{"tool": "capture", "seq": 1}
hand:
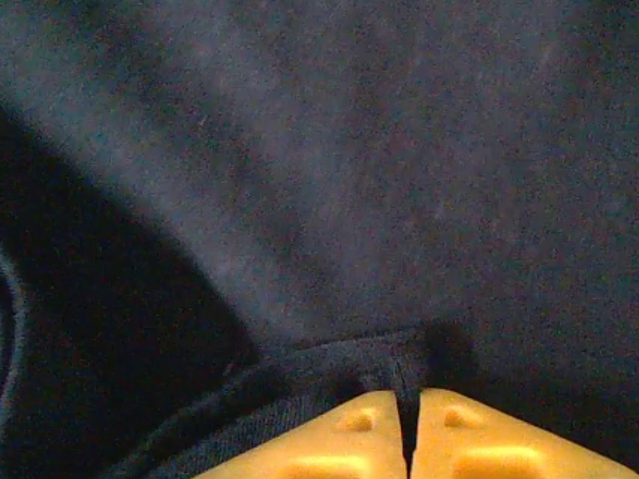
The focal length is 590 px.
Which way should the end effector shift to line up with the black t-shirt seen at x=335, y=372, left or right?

left

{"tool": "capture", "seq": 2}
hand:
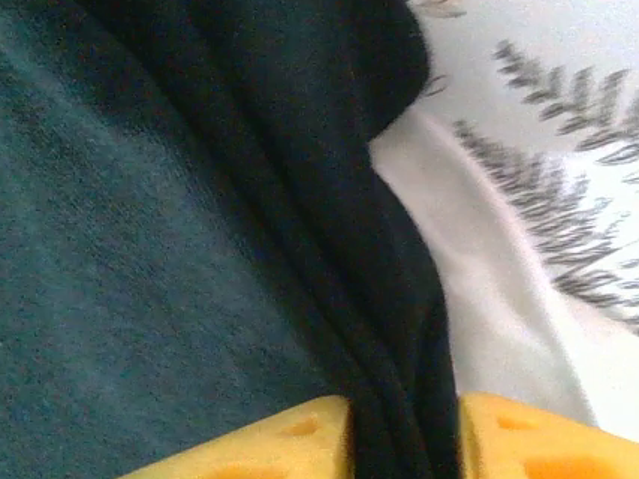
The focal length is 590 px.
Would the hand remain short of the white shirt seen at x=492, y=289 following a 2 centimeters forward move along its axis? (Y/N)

Y

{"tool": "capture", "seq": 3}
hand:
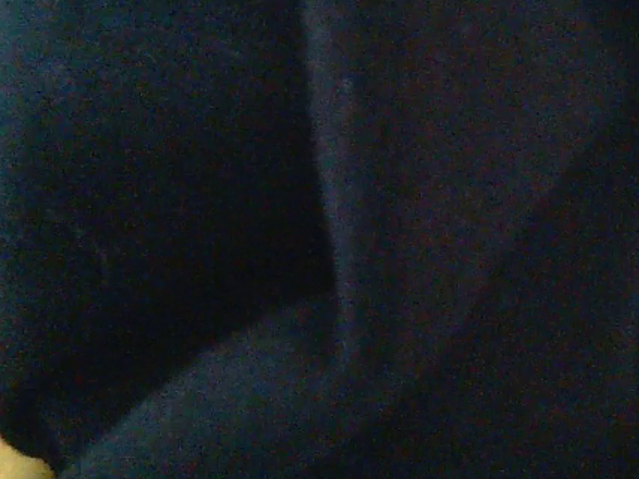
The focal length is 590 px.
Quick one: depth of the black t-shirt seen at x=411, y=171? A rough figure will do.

about 7 centimeters

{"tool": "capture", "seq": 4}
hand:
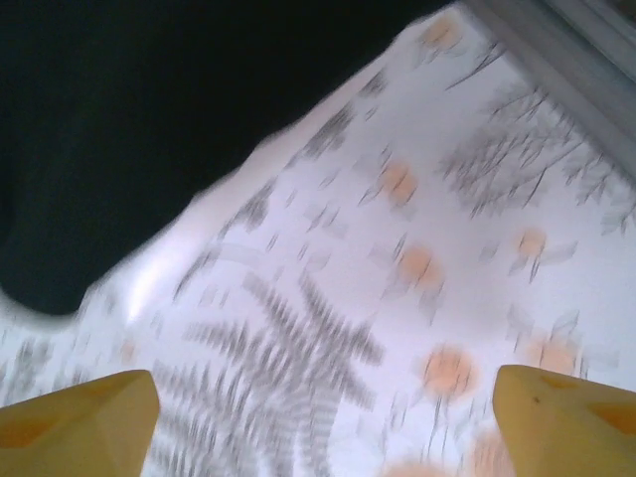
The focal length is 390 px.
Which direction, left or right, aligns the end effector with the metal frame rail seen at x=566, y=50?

right

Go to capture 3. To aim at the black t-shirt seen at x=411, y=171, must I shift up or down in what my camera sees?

up

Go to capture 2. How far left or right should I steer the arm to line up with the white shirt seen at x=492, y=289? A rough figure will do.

right by 2 centimeters

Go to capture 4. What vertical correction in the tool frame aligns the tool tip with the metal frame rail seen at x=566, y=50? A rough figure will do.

up by 7 centimeters

